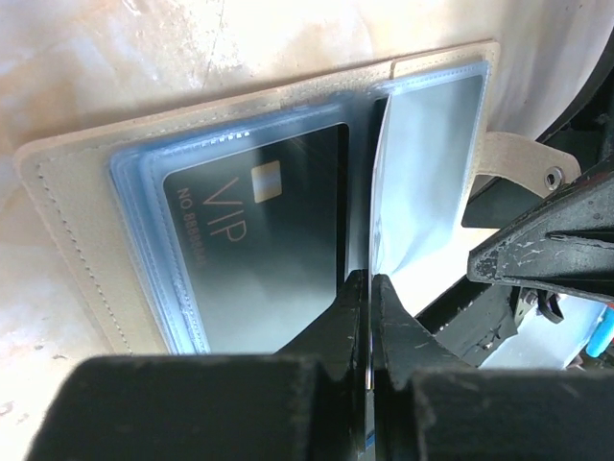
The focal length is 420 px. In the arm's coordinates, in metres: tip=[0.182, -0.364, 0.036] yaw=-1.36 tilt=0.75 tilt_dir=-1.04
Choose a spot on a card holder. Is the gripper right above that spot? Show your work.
Card holder: at (63, 162)
Spot straight below the gripper: (334, 256)
Offset right in the image ≈ -0.068 m
Offset up in the image ≈ 0.063 m
Image right, in the arm's axes = (cos(yaw), sin(yaw)) = (cos(-1.36), sin(-1.36)) = (0.209, -0.978)
Image up, in the arm's axes = (-sin(yaw), cos(yaw)) = (0.978, 0.209)
Move = offset right × image right + offset up × image up = -0.068 × (0.209, -0.978) + 0.063 × (0.978, 0.209) = (0.047, 0.080) m
New position = tip + move = (0.182, -0.364) + (0.047, 0.080) = (0.229, -0.284) m
Length of the move = √(0.047² + 0.080²) = 0.093 m
Lined up (within 0.02 m)? 0.093 ≥ 0.02, so no
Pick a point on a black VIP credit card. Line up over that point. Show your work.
Black VIP credit card: at (258, 201)
Spot straight below the gripper: (334, 256)
Offset right in the image ≈ -0.027 m
Offset up in the image ≈ 0.036 m
Image right, in the arm's axes = (cos(yaw), sin(yaw)) = (cos(-1.36), sin(-1.36)) = (0.209, -0.978)
Image up, in the arm's axes = (-sin(yaw), cos(yaw)) = (0.978, 0.209)
Move = offset right × image right + offset up × image up = -0.027 × (0.209, -0.978) + 0.036 × (0.978, 0.209) = (0.030, 0.034) m
New position = tip + move = (0.182, -0.364) + (0.030, 0.034) = (0.212, -0.330) m
Length of the move = √(0.030² + 0.034²) = 0.045 m
Lined up before the move (within 0.02 m)? 0.045 ≥ 0.02, so no
